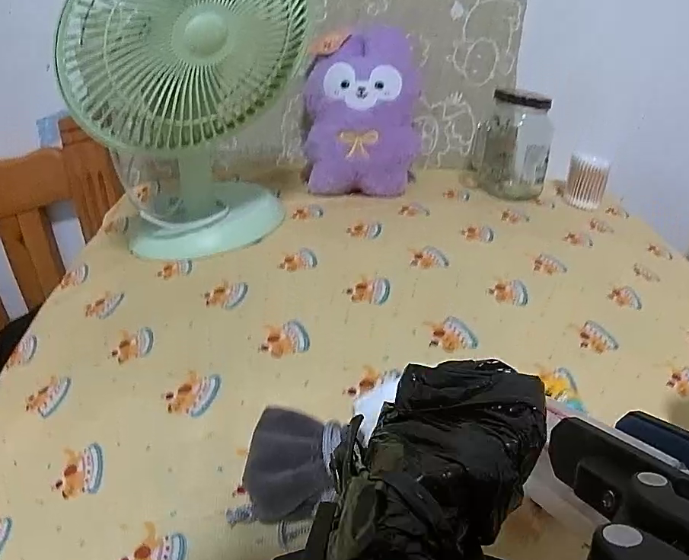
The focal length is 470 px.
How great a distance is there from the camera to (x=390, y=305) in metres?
0.36

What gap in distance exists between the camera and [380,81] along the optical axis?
1.744ft

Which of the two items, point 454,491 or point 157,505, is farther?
point 157,505

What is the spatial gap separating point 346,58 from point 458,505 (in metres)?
0.56

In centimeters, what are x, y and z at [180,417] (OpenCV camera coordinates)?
(-10.1, 7.9, 26.5)

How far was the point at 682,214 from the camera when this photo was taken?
2.348ft

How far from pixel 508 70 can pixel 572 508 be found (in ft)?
2.08

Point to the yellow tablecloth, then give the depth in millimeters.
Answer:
[231, 336], 334 millimeters

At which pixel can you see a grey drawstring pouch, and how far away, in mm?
(288, 465), 195 mm

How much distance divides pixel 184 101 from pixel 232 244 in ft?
0.53

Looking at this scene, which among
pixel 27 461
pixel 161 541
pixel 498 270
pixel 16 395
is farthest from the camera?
pixel 498 270

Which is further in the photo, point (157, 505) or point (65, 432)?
point (65, 432)

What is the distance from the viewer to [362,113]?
0.53 m

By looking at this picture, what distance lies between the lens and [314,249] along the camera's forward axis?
1.475 feet

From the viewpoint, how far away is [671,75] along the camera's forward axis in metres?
0.58

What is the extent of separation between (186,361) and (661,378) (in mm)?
348

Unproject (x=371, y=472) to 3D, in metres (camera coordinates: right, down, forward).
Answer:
(0.005, 0.039, 0.089)

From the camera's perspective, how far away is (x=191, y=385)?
0.29 metres

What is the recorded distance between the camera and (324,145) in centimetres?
54.7

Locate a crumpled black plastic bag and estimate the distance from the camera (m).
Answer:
(429, 511), 0.077 m
